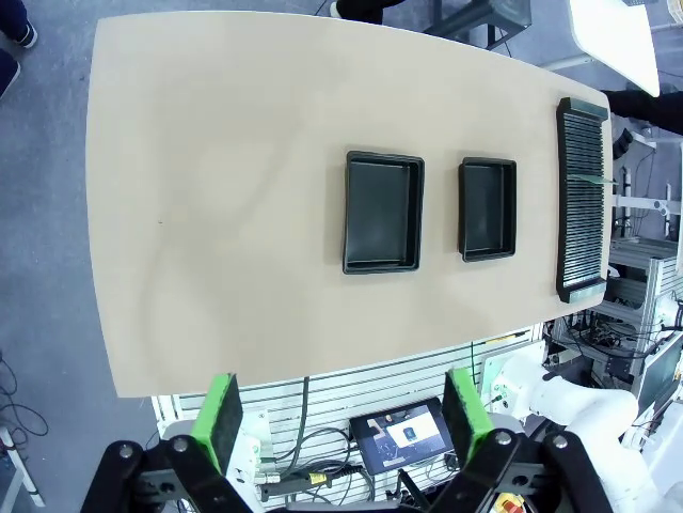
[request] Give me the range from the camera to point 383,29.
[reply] Roughly 575 millimetres.
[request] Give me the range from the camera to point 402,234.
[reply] Roughly 653 millimetres.
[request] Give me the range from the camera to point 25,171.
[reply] Roughly 1056 millimetres.
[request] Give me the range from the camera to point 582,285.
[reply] Roughly 828 millimetres.
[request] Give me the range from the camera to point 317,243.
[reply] Roughly 602 millimetres.
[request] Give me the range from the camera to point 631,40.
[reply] Roughly 863 millimetres.
